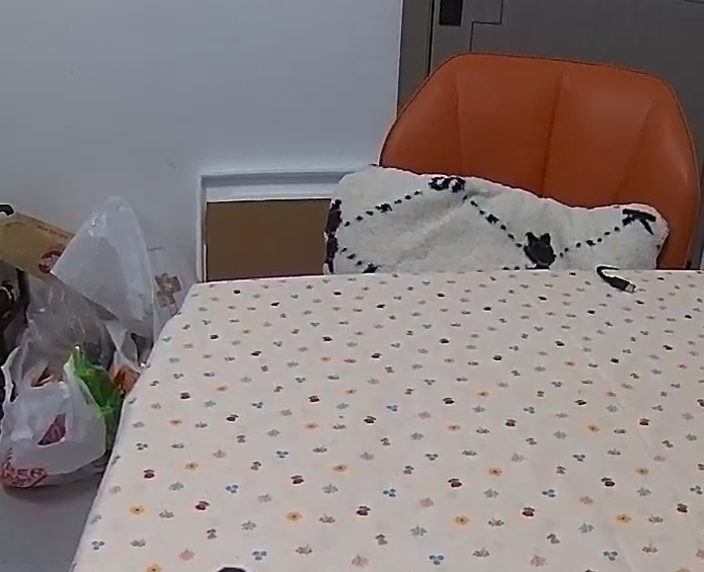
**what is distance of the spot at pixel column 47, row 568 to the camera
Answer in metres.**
About 1.34 m

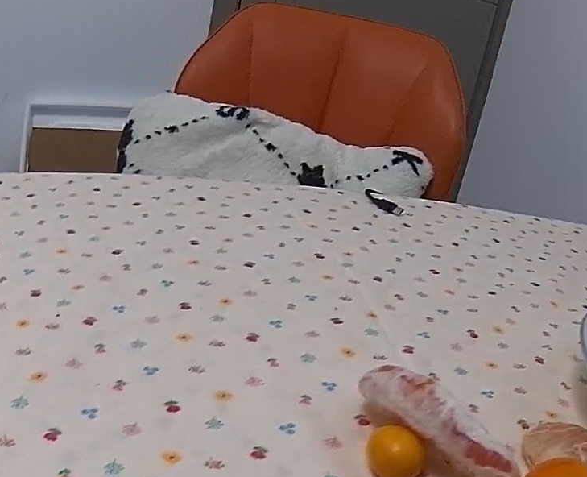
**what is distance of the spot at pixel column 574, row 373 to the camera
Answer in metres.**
About 0.34 m

